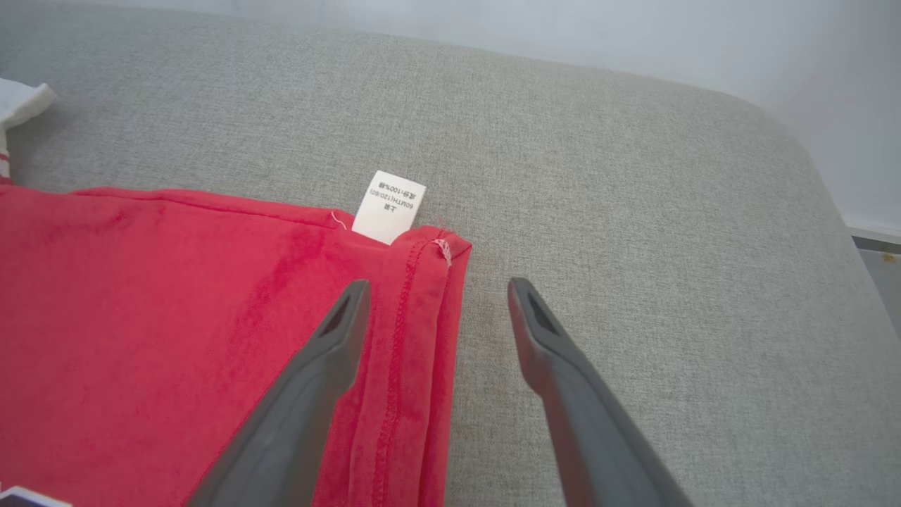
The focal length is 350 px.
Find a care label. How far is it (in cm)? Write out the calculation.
Location: (392, 199)
Edges: (363, 198), (414, 218)
Apparent span = √((414 − 363)² + (218 − 198)²) = 55 px
Physical span ≈ 2.6 cm
Depth = focal length × physical span ÷ apparent span = 350 × 2.6 ÷ 55 = 16.5 cm
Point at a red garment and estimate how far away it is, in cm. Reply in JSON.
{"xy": [173, 286], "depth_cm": 15.0}
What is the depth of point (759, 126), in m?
0.279
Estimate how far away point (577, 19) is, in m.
0.367
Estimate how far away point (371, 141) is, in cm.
20.4
